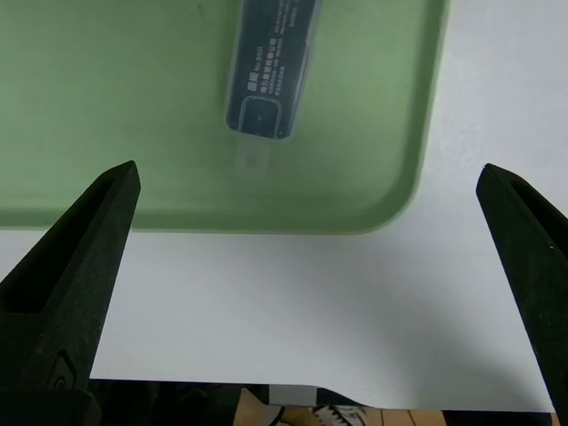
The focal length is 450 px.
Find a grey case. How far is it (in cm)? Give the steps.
Position in the image: (277, 51)
Endpoints: (239, 30), (309, 45)
Apparent size = sqrt((309 - 239)**2 + (45 - 30)**2) = 72 px
Actual size ~ 3.2 cm
Depth = focal length * actual size / apparent size = 450 * 3.2 / 72 = 20.0 cm
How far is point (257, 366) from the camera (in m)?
0.320
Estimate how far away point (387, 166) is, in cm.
24.1
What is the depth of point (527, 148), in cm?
23.5
